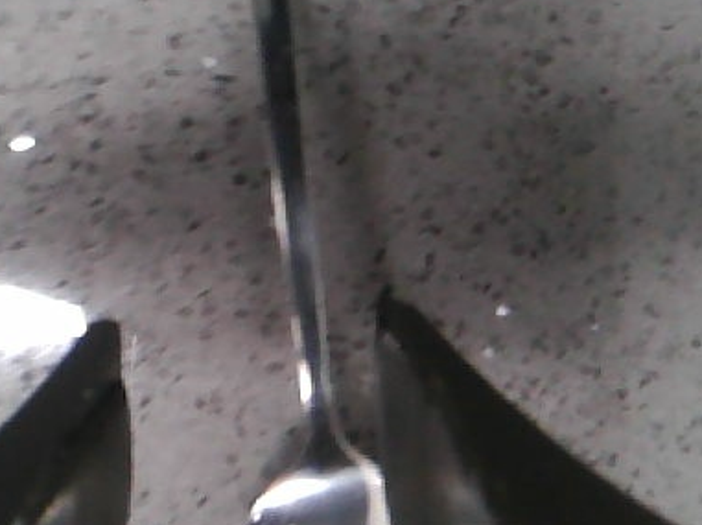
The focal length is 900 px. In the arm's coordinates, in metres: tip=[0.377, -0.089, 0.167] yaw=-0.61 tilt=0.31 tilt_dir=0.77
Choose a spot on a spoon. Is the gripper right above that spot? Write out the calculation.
Spoon: at (279, 135)
Where the gripper would land: (238, 282)
Offset right in the picture ≈ 0.009 m
Offset up in the picture ≈ 0.028 m
Picture right, in the arm's axes = (cos(yaw), sin(yaw)) = (cos(-0.61), sin(-0.61)) = (0.820, -0.573)
Picture up, in the arm's axes = (-sin(yaw), cos(yaw)) = (0.573, 0.820)
Move = offset right · picture right + offset up · picture up = 0.009 · (0.820, -0.573) + 0.028 · (0.573, 0.820) = (0.023, 0.018) m
Target = tip + move = (0.377, -0.089) + (0.023, 0.018) = (0.400, -0.071) m
Length of the move = √(0.023² + 0.018²) = 0.029 m
Lined up (within 0.02 m)? 0.029 ≥ 0.02, so no
